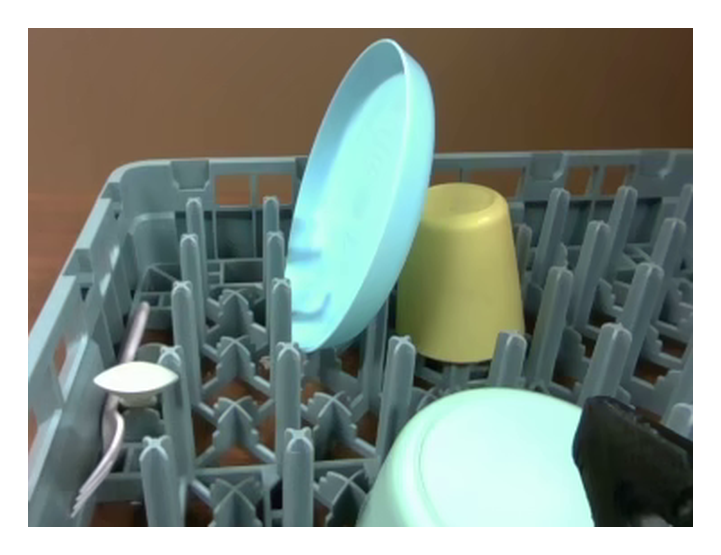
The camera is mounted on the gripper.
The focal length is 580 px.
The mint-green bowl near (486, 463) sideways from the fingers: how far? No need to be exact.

0.06 m to the right

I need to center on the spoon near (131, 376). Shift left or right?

Left

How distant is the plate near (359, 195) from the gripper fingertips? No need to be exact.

0.30 m

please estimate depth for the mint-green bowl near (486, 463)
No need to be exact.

0.20 m

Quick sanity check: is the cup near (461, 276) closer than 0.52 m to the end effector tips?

Yes

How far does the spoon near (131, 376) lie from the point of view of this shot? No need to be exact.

0.22 m

